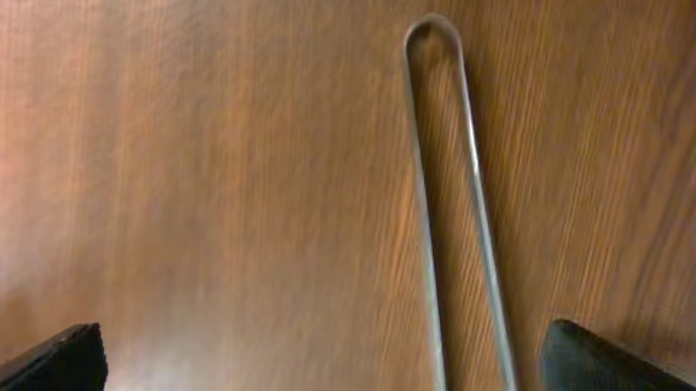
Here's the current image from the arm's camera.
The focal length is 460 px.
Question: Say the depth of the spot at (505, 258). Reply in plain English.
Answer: Seen from the camera, the spot at (505, 258) lies at a depth of 21.5 cm.

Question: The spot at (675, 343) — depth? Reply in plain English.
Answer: In camera coordinates, the spot at (675, 343) has a depth of 22.5 cm.

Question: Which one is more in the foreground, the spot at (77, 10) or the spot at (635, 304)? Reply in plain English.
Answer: Between the spot at (77, 10) and the spot at (635, 304), the lens is nearest to the spot at (77, 10).

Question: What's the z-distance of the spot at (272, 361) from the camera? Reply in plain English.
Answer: From the lens, the spot at (272, 361) is about 22.2 cm away.

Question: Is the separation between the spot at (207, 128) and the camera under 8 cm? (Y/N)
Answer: N.

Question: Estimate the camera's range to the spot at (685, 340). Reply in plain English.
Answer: Looking through the camera, the spot at (685, 340) is about 22.4 cm away.

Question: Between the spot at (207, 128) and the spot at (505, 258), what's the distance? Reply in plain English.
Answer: Measured point to point, the spot at (207, 128) and the spot at (505, 258) are 14.7 cm apart.

